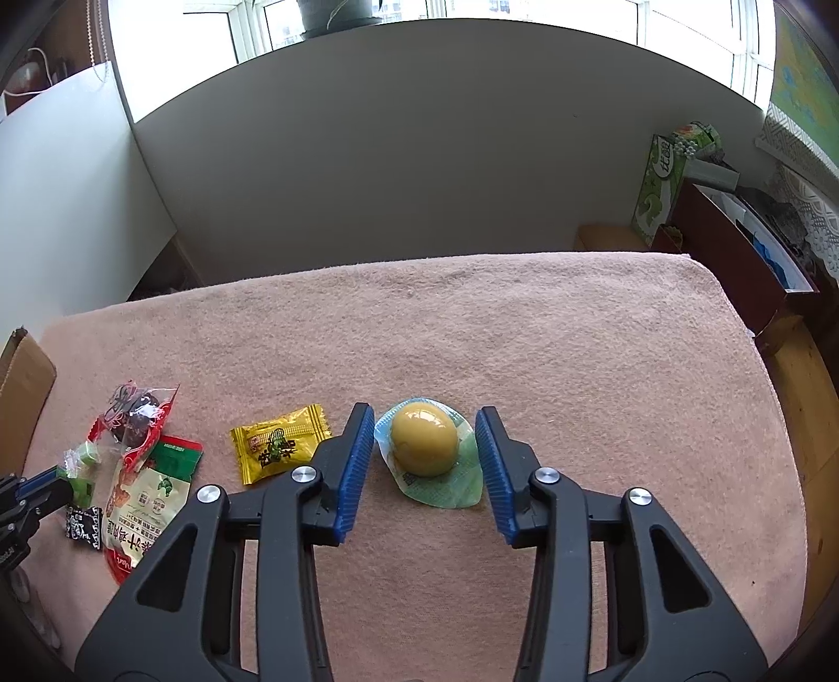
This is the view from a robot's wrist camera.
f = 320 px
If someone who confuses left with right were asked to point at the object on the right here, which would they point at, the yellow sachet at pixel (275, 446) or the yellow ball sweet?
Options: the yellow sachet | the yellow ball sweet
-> the yellow sachet
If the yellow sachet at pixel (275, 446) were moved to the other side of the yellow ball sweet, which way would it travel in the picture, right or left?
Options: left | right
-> right
